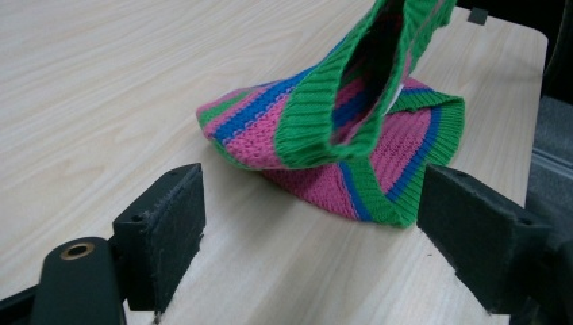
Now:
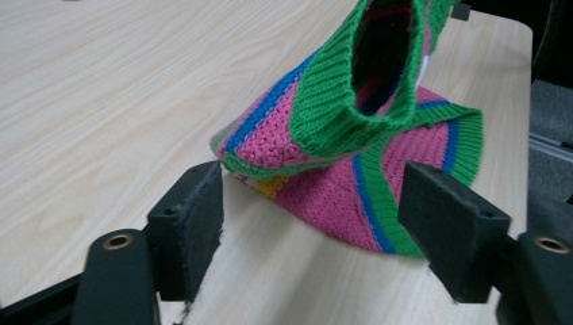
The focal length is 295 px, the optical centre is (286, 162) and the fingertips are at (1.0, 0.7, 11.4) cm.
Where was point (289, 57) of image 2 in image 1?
[307, 44]
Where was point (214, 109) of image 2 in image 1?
[232, 84]
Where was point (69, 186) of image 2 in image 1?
[94, 139]
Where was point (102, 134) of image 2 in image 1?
[125, 98]
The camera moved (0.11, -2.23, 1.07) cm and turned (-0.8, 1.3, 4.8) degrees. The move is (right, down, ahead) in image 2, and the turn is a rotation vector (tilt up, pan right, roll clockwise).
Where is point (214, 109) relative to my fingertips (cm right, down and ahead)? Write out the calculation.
In image 1: (232, 84)
Lens distortion: small
Without the rotation = (232, 84) rotated by (0.8, -1.3, -4.8) degrees = (218, 84)
Disparity in y = 84 - 109 = -25 px
Pixels from centre = 84 - 162 = -78 px
Depth = (focal length · move down - pixels from centre · move ahead) / disparity = (295 · (-2.23) - (-78) · 1.07) / (-25) = (-657.85 - (-83.46)) / (-25) = -574.39 / (-25) = 23.0 cm
Right of the camera = (x - centre x) · depth / focal length = (214 - 286) · 23.0 / 295 = -5.6 cm
Down from the camera = (y - centre y) · depth / focal length = (109 - 162) · 23.0 / 295 = -4.1 cm
From the fingertips = (right, down, depth) - fingertips = (-5.6, -4.1, 23.0) - (1.0, 0.7, 11.4) = (-6.6, -4.8, 11.6) cm
Would closing now pinch that exact spot? no
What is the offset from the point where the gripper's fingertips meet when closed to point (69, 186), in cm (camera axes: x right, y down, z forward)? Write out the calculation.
In image 1: (94, 139)
Lens distortion: small
Without the rotation = (94, 139) rotated by (0.8, -1.3, -4.8) degrees = (83, 151)
Disparity in y = 151 - 186 = -35 px
Pixels from centre = 151 - 162 = -11 px
Depth = (focal length · move down - pixels from centre · move ahead) / disparity = (295 · (-2.23) - (-11) · 1.07) / (-35) = (-657.85 - (-11.77)) / (-35) = -646.08 / (-35) = 18.5 cm
Right of the camera ≈ -13.8 cm
Down from the camera ≈ 1.5 cm
From the fingertips = (right, down, depth) - fingertips = (-13.8, 1.5, 18.5) - (1.0, 0.7, 11.4) = (-14.8, 0.8, 7.1) cm
Would closing now pinch that exact spot? no
